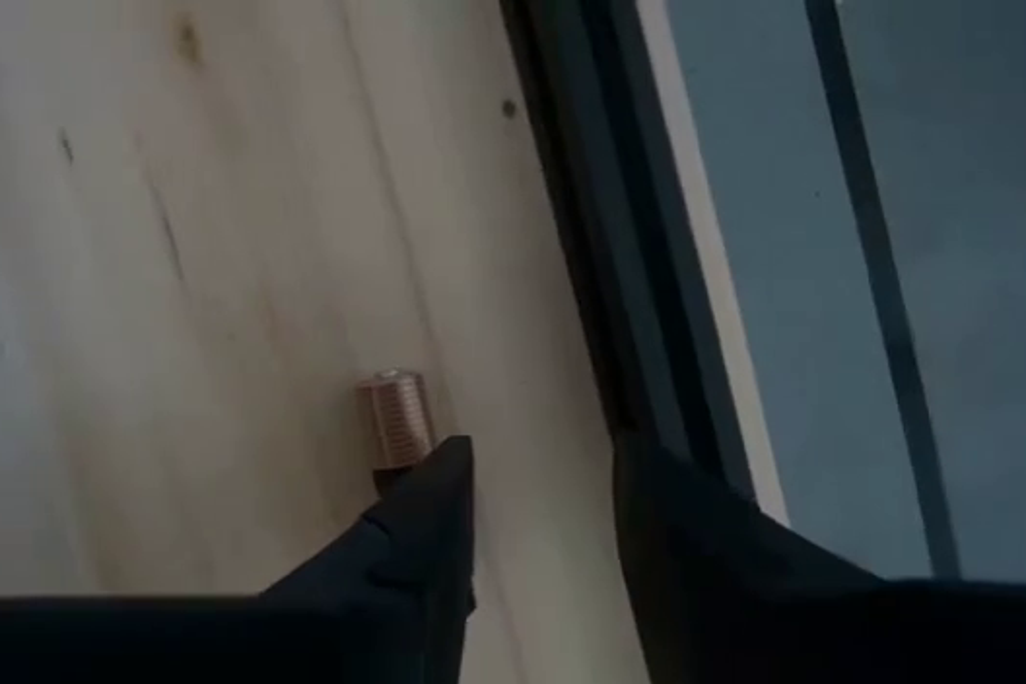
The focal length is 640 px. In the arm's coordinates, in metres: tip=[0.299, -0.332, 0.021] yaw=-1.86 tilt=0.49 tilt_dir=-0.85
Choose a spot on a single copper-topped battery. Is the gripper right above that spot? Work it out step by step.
Single copper-topped battery: at (397, 420)
Going straight down, the gripper lands at: (486, 446)
Error right in the image ≈ -0.020 m
Error up in the image ≈ 0.005 m
Image right, in the arm's axes = (cos(yaw), sin(yaw)) = (cos(-1.86), sin(-1.86)) = (-0.285, -0.958)
Image up, in the arm's axes = (-sin(yaw), cos(yaw)) = (0.958, -0.285)
Move = error right · image right + error up · image up = -0.020 · (-0.285, -0.958) + 0.005 · (0.958, -0.285) = (0.010, 0.018) m
New position = tip + move = (0.299, -0.332) + (0.010, 0.018) = (0.309, -0.314) m
Distance to move = √(0.010² + 0.018²) = 0.021 m
Lined up (within 0.02 m)? 0.021 ≥ 0.02, so no
